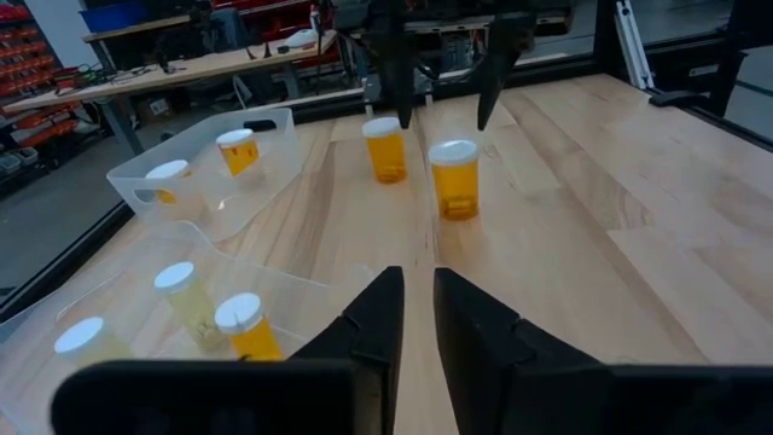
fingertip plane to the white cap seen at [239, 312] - 9.4 cm
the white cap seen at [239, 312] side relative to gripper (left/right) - Left
